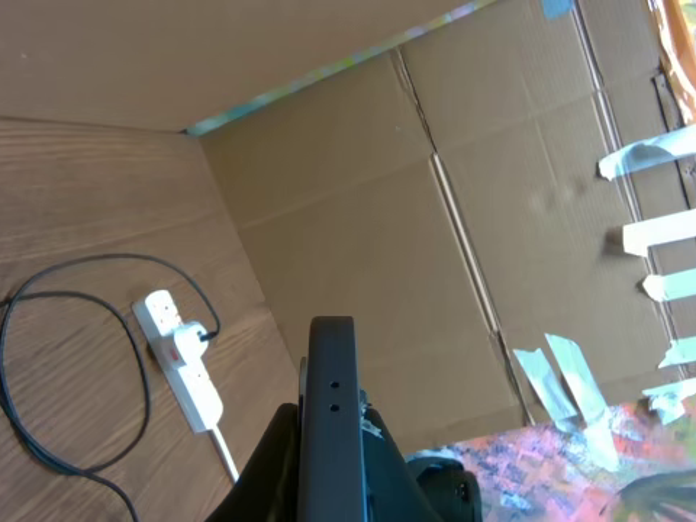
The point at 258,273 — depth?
Approximately 101.5 cm.
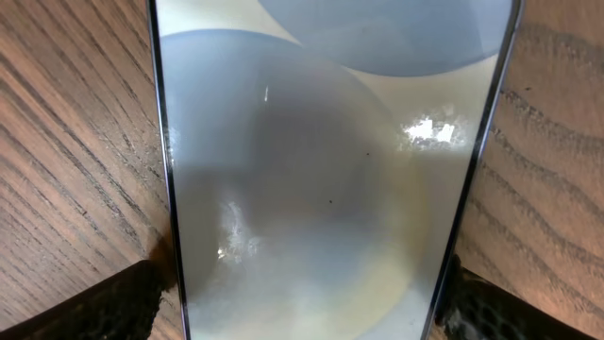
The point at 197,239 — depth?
Approximately 8.4 cm.
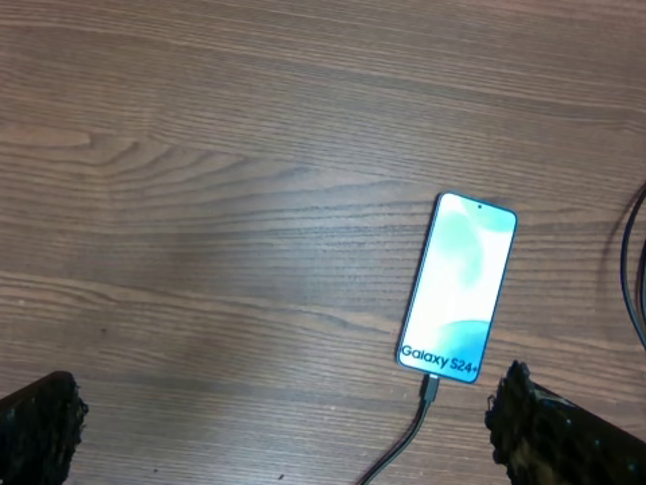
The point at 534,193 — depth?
Approximately 41.5 cm.
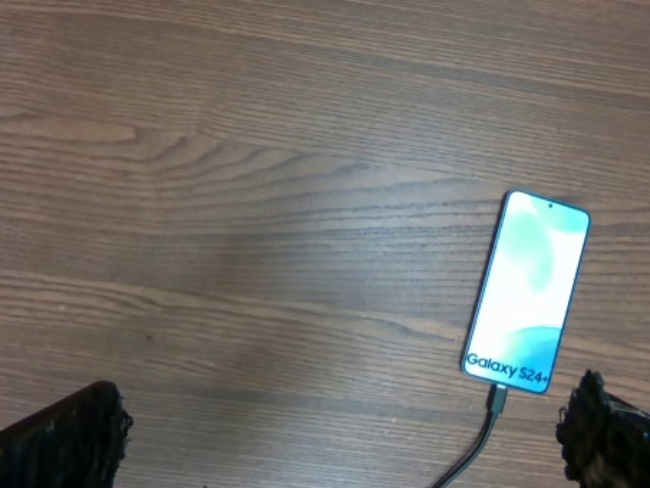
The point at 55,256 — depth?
Approximately 36.9 cm.
